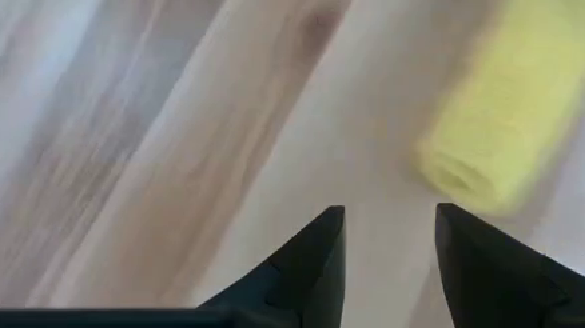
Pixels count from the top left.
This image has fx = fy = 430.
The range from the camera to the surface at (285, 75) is 17.4 centimetres.
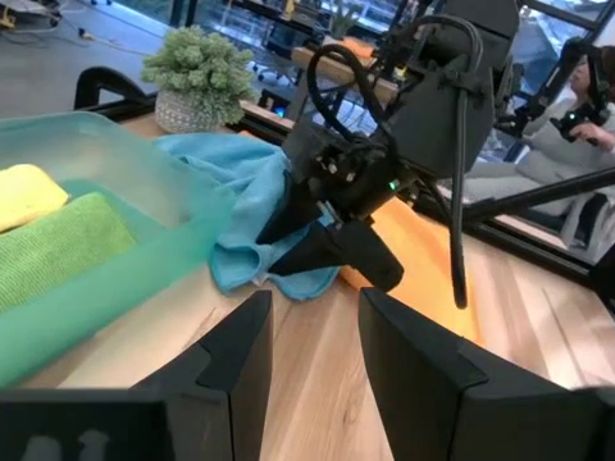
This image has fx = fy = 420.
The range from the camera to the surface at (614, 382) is 45.5 centimetres.
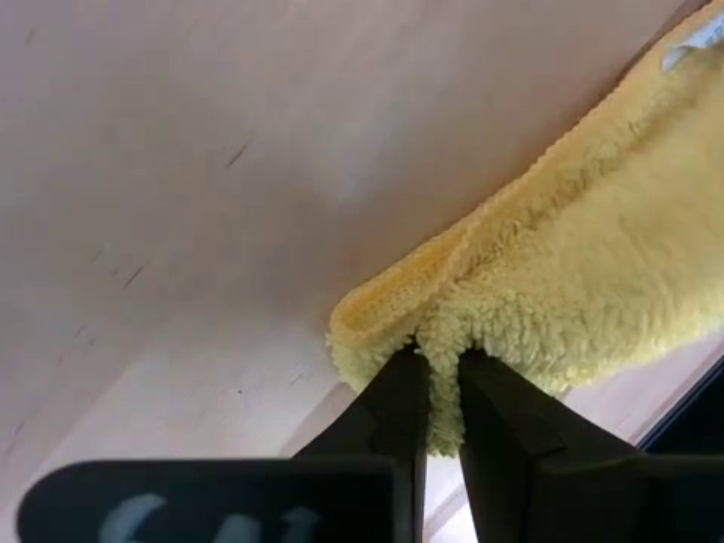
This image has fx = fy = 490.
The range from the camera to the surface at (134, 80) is 5.5 centimetres.
